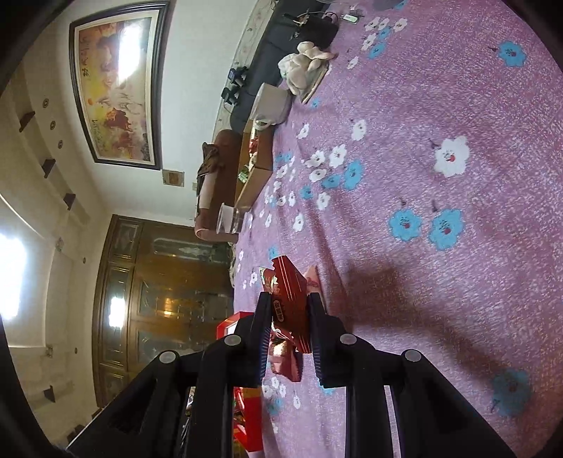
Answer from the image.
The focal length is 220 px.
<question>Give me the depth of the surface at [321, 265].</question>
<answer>The surface at [321, 265] sits about 191 millimetres away.</answer>
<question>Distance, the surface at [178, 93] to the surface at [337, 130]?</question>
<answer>About 1803 millimetres.</answer>
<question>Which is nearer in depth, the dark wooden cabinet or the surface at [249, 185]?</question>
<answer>The surface at [249, 185].</answer>
